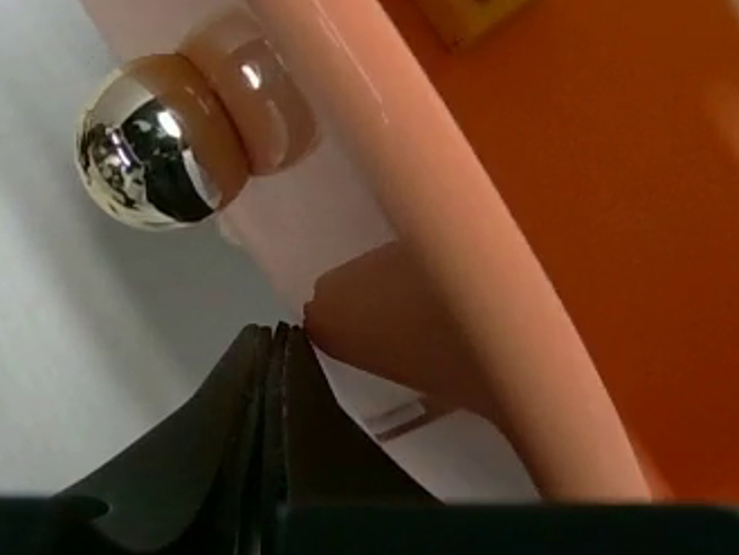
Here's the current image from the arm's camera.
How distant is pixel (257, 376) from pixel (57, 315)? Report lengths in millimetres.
212 mm
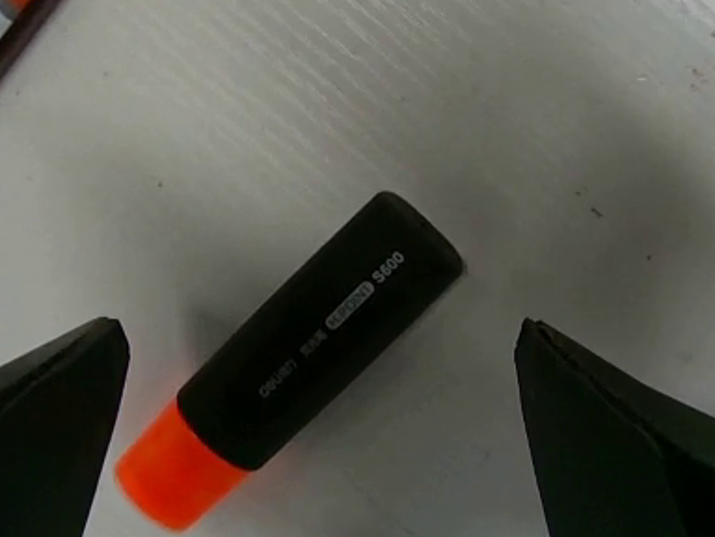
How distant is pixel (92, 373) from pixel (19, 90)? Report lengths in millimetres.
79 mm
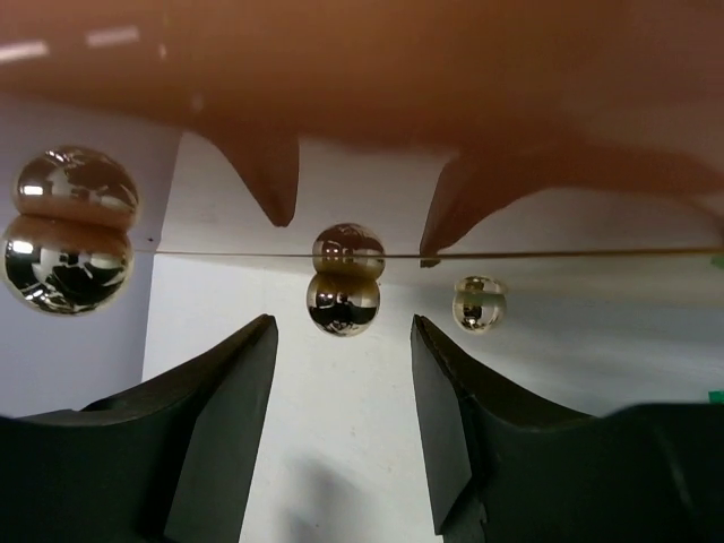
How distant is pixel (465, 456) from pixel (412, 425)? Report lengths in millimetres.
223 mm
